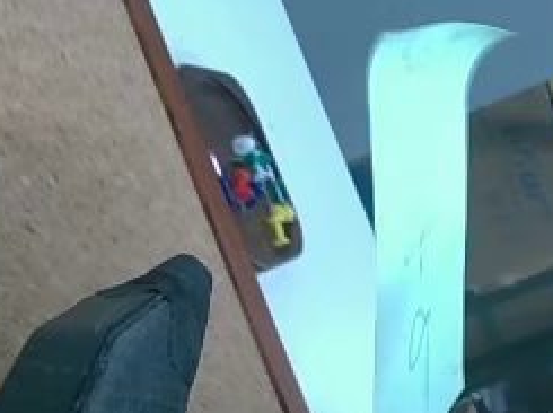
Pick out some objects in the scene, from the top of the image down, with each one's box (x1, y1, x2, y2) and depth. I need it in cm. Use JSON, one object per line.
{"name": "dark oval tray", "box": [178, 65, 305, 271], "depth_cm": 38.2}
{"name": "colorful push pin", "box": [266, 203, 296, 251], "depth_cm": 39.1}

